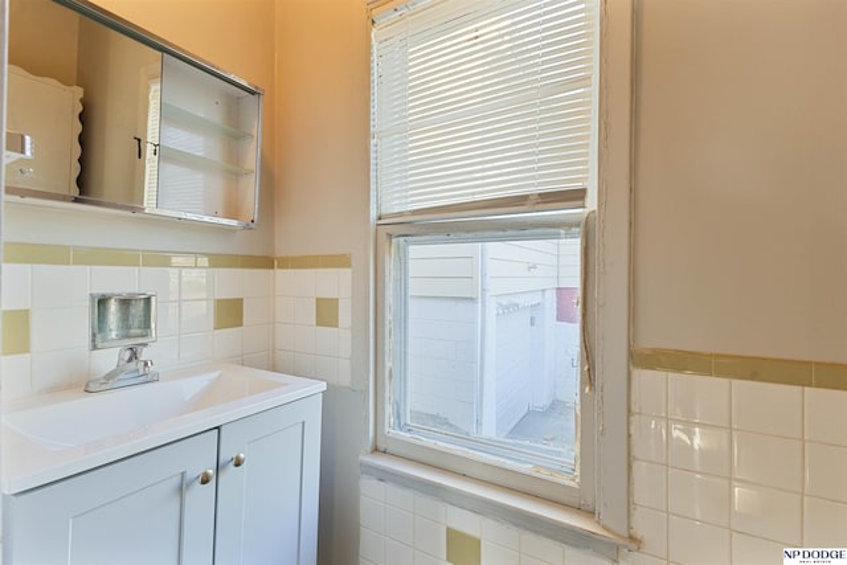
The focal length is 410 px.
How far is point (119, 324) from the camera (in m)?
1.176
